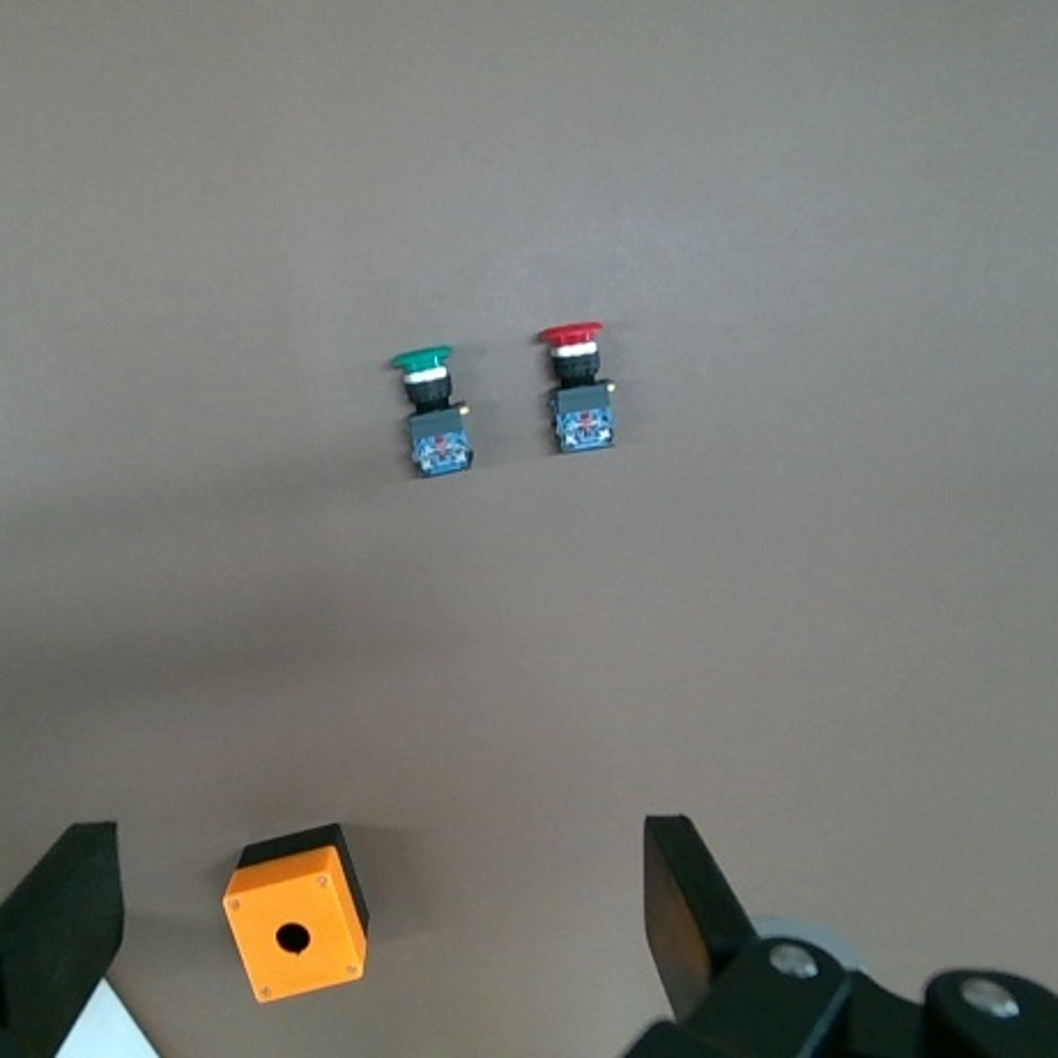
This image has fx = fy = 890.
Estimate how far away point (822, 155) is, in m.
0.552
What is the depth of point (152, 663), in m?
0.609
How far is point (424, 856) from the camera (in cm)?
63.3
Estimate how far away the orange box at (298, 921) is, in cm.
56.8
